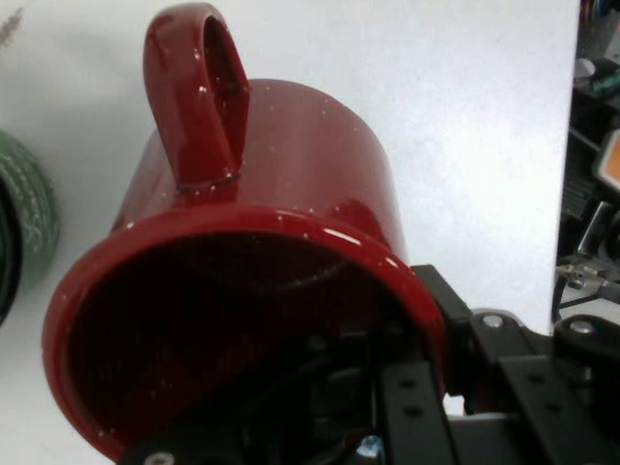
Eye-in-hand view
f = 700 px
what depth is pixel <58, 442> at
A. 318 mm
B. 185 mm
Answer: A. 318 mm
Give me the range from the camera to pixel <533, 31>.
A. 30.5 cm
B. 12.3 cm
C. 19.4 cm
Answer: A. 30.5 cm
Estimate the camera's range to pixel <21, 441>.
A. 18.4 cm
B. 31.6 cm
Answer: B. 31.6 cm
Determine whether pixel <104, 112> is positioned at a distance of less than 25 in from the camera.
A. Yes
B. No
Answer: A. Yes
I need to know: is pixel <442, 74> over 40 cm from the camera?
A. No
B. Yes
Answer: A. No
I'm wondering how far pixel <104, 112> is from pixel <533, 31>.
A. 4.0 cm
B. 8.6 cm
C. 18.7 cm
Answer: C. 18.7 cm
